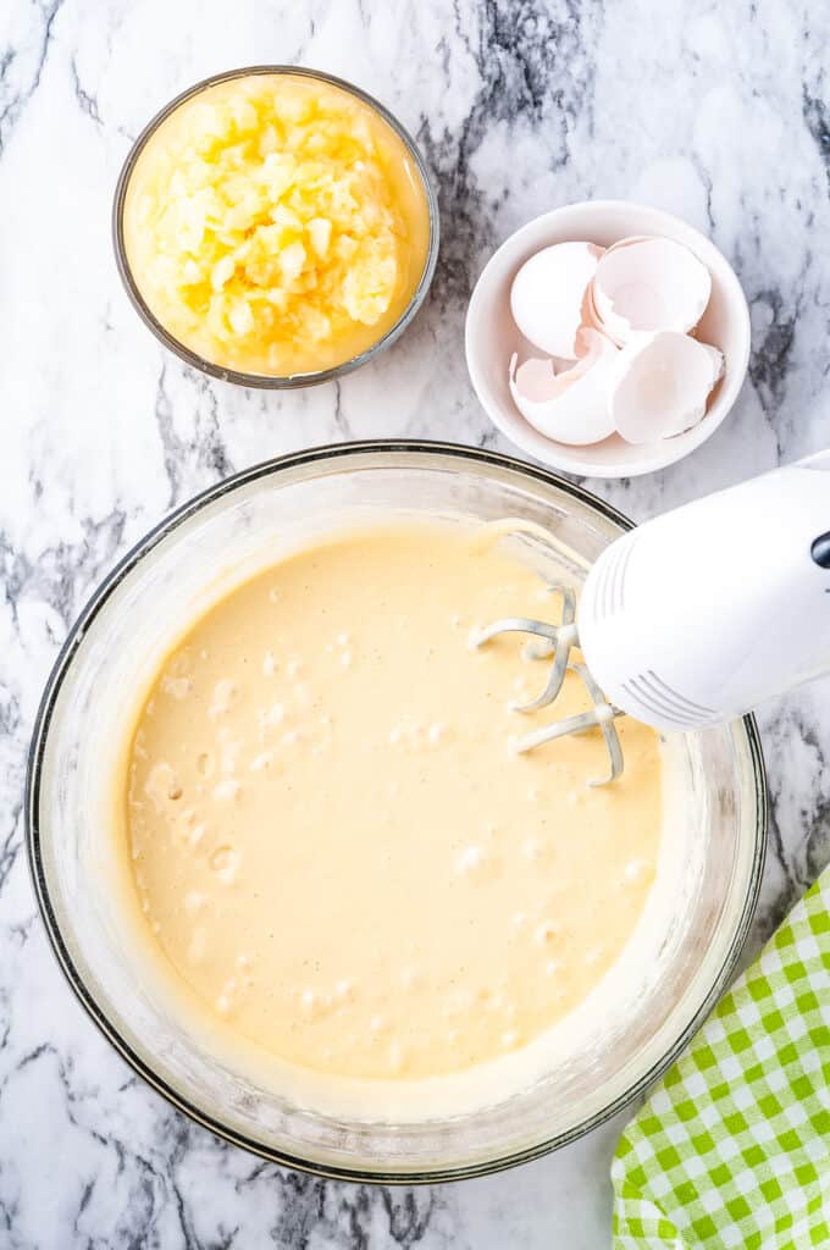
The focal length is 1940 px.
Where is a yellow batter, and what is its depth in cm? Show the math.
Position in the image: (380, 814)
Opposite edges: (275, 567), (485, 1057)
Span in pixels = √((485 − 275)² + (1057 − 567)²) = 533 px
Physical span ≈ 19.5 cm
Depth = focal length × physical span ÷ span in pixels = 1940 × 19.5 ÷ 533 = 71.0 cm
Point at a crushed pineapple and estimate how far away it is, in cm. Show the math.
Position in the image: (276, 223)
Opposite edges: (142, 154), (411, 297)
Span in pixels = √((411 − 142)² + (297 − 154)²) = 305 px
Physical span ≈ 10.9 cm
Depth = focal length × physical span ÷ span in pixels = 1940 × 10.9 ÷ 305 = 69.3 cm
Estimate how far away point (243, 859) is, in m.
0.705
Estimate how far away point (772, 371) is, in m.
0.746
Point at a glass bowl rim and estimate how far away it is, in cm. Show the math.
Position in the image: (44, 889)
Opposite edges: (184, 504), (524, 1159)
Span in pixels = √((524 − 184)² + (1159 − 504)²) = 738 px
Physical span ≈ 25.9 cm
Depth = focal length × physical span ÷ span in pixels = 1940 × 25.9 ÷ 738 = 68.1 cm
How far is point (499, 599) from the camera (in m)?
0.713
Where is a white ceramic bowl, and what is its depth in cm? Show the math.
Position in the image: (508, 337)
Opposite edges: (468, 335), (747, 335)
Span in pixels = 747 − 468 = 279 px
Physical span ≈ 10.3 cm
Depth = focal length × physical span ÷ span in pixels = 1940 × 10.3 ÷ 279 = 71.6 cm
